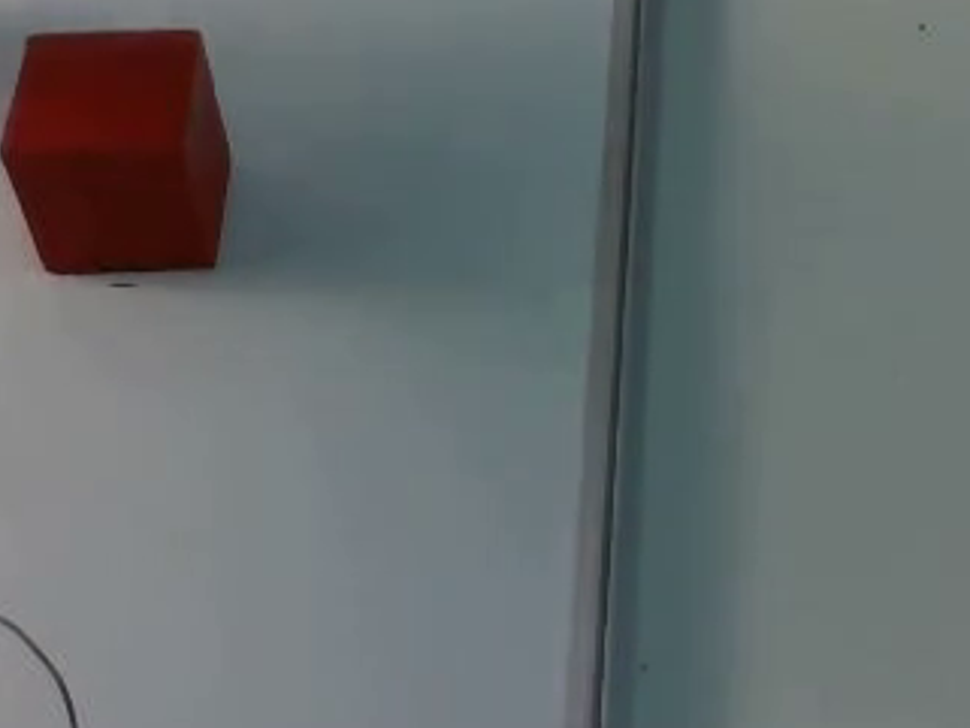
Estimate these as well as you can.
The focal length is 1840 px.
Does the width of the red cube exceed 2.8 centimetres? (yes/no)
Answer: Yes.
